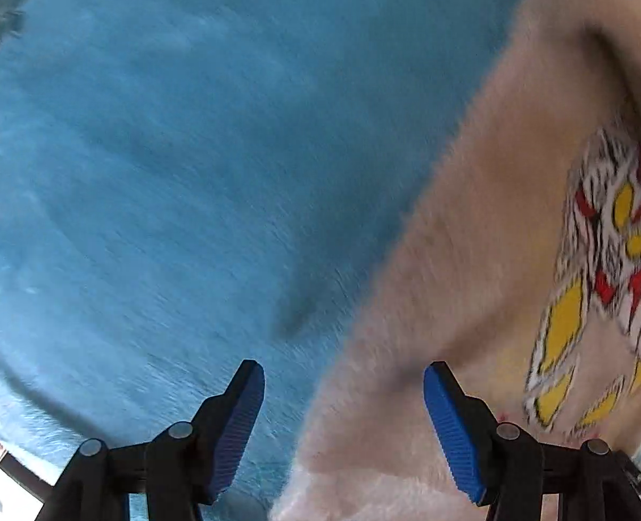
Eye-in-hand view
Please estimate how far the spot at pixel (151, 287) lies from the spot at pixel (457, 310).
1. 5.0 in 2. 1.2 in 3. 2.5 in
1
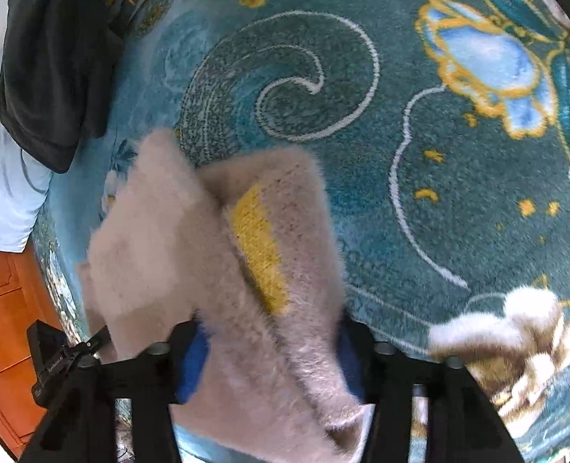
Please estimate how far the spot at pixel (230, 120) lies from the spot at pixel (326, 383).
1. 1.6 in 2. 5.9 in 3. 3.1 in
2
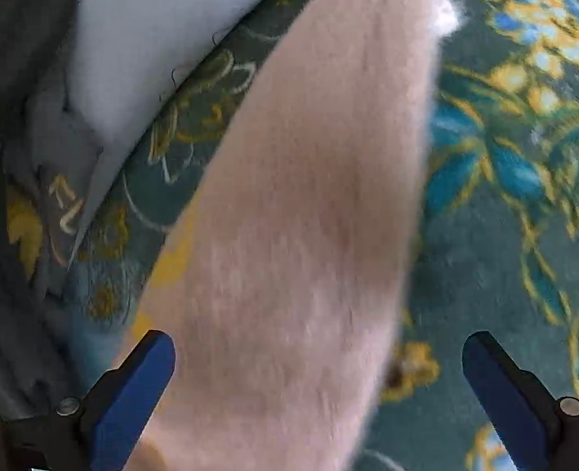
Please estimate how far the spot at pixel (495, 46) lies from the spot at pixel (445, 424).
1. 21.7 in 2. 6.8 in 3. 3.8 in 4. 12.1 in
2
